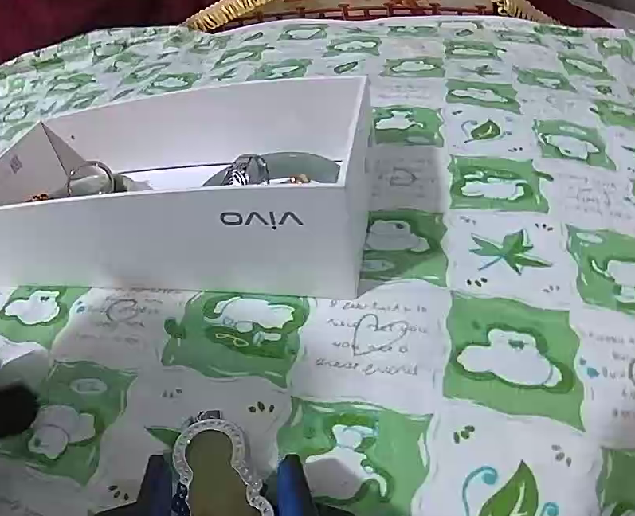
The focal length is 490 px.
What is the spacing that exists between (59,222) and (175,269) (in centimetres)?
5.0

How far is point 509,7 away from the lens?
0.418 m

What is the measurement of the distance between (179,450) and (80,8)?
0.517 metres

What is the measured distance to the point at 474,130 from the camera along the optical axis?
0.810 feet

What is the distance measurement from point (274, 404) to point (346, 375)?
24 millimetres

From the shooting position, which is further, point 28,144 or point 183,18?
point 183,18

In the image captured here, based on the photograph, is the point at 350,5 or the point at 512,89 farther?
the point at 350,5

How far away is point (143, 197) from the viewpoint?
15.4 centimetres

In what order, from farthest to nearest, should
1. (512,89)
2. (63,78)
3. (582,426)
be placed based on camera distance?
1. (63,78)
2. (512,89)
3. (582,426)

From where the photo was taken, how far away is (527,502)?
0.351 feet

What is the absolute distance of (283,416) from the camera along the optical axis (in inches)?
5.34

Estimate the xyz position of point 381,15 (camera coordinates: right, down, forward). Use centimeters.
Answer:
(7.6, -25.5, 46.7)

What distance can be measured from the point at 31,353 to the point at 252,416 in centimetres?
9.7

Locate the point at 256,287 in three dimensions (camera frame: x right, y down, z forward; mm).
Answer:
(-22, 10, 173)

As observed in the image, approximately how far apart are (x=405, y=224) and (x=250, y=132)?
91 mm

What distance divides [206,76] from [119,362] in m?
0.283

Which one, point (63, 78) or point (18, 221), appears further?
point (63, 78)

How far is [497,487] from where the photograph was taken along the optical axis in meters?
0.111

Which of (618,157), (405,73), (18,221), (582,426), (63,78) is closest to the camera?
(582,426)

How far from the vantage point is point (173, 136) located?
24.3cm

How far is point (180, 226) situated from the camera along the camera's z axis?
0.160 m

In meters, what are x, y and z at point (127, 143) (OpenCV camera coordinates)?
(-0.101, -0.066, 0.250)

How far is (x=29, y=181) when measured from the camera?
0.239 m
